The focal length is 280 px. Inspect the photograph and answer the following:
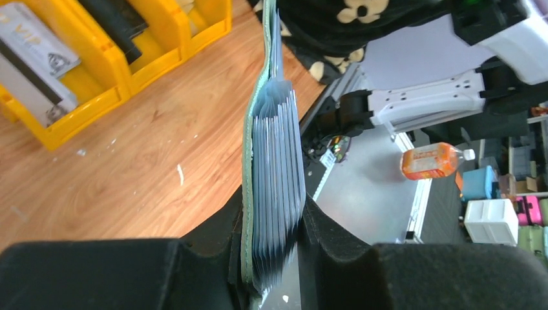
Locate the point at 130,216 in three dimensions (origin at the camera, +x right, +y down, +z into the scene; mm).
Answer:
(-208, 82, 390)

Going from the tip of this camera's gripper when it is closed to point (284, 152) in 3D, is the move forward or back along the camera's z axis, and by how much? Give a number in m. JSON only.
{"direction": "back", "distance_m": 0.043}

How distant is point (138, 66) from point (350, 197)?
0.558 metres

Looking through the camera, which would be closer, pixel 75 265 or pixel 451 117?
pixel 75 265

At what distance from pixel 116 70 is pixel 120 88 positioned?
26 millimetres

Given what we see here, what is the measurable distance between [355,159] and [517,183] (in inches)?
182.50

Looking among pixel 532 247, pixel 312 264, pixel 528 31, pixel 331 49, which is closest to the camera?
pixel 312 264

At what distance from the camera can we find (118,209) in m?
0.382

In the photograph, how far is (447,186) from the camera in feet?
11.463

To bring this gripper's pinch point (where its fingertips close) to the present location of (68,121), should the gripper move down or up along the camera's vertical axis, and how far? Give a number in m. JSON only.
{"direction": "up", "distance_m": 0.061}

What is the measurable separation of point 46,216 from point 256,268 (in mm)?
358

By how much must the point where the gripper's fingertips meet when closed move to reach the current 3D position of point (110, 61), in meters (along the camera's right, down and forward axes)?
(-0.205, -0.137, 0.189)

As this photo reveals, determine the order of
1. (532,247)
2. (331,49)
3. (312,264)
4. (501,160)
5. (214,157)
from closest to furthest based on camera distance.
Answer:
(312,264)
(214,157)
(331,49)
(532,247)
(501,160)

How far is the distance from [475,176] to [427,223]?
159.7 cm

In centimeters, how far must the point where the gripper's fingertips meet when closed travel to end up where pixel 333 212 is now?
55.0

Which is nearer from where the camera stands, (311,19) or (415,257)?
(415,257)

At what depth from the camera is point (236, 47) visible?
1.870 ft

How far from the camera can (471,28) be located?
0.972 feet

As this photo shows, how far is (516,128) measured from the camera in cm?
215.8

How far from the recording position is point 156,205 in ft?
1.363

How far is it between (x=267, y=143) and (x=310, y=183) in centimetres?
54.1

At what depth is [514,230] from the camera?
328.2cm

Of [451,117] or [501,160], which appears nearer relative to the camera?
[451,117]

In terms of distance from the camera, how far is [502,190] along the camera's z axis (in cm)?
393.7

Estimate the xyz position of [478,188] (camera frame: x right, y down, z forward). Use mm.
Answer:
(2706, 420, 3743)

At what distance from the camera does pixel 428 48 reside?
2.472ft

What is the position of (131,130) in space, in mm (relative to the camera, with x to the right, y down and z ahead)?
(-219, -40, 411)
